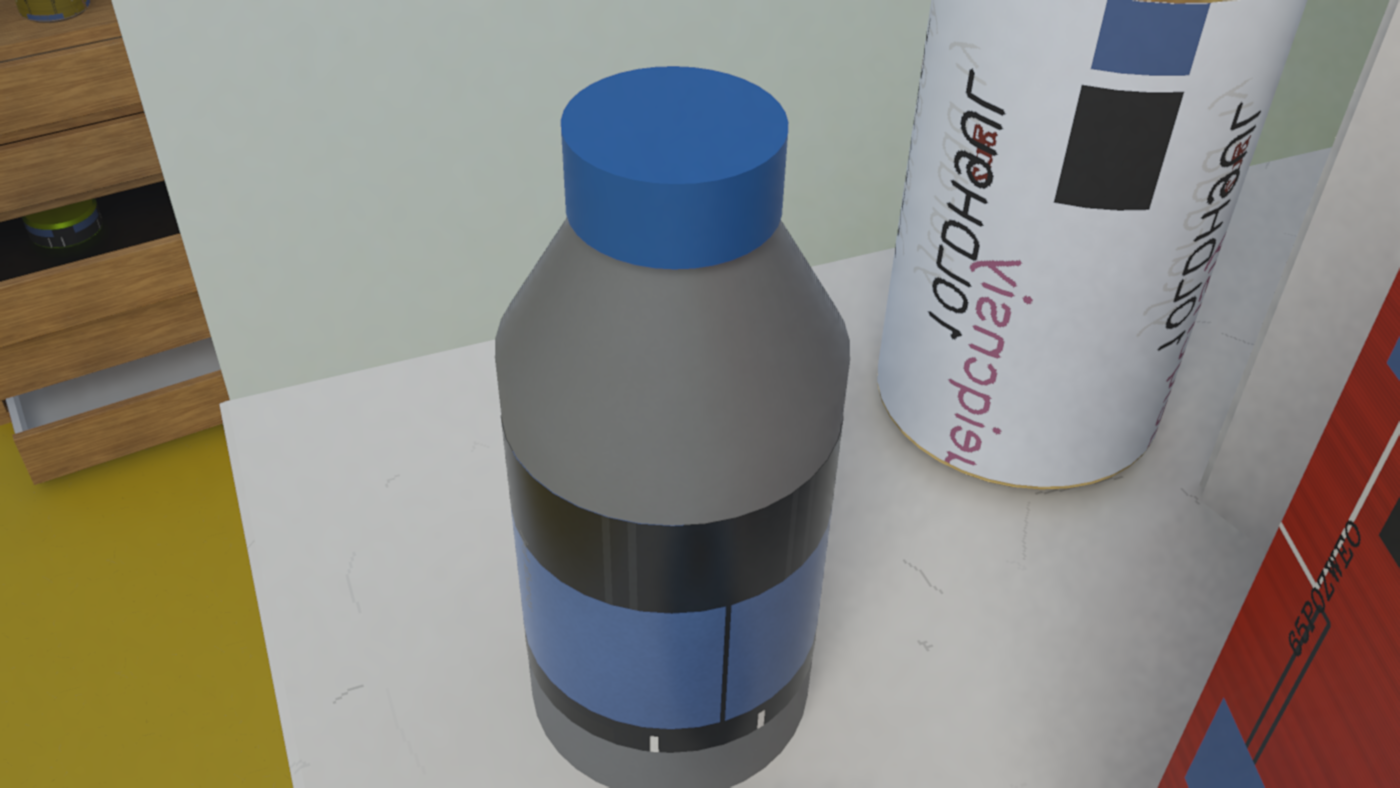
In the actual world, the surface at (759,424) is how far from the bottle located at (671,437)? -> 1.2 cm.
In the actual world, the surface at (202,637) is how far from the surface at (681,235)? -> 139.2 cm.
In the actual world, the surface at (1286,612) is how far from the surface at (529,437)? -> 10.1 cm.
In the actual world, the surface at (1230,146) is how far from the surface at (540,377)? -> 13.6 cm.
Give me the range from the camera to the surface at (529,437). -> 18.7 cm.
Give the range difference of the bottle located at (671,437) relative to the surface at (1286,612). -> 4.7 cm.
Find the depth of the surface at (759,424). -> 17.9 cm.
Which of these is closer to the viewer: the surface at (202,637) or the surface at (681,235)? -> The surface at (681,235).
